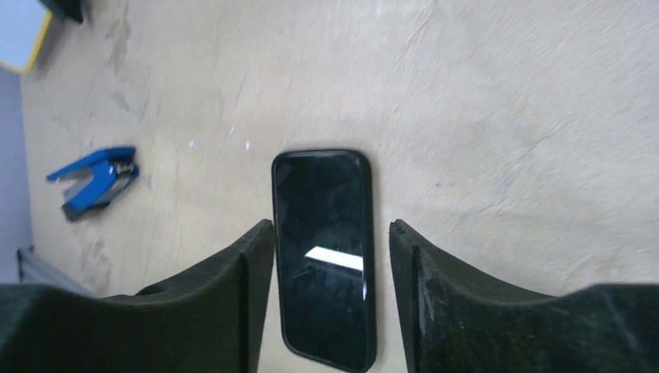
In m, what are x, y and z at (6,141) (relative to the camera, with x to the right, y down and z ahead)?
(-0.513, -0.080, 0.520)

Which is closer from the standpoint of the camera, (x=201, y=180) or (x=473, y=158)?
(x=473, y=158)

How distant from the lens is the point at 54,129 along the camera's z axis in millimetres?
454

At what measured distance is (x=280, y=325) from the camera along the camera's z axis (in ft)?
0.847

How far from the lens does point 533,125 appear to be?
16.5 cm

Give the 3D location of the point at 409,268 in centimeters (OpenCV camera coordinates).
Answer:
(2.5, 2.5, 11.3)

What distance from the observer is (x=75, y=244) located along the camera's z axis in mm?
463

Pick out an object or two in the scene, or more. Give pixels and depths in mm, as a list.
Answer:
- phone [326, 256]: 228 mm
- blue clip [97, 180]: 351 mm

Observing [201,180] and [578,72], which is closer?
[578,72]

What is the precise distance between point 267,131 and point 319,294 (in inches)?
4.94

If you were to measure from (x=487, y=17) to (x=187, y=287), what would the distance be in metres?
0.183

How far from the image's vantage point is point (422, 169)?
0.197 metres

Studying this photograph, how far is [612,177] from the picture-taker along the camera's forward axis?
0.497 ft

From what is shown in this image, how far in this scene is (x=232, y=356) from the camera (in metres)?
0.091

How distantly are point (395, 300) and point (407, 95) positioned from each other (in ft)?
0.419

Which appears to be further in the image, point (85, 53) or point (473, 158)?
point (85, 53)

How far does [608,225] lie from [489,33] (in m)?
0.109

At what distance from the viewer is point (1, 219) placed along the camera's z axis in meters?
0.541
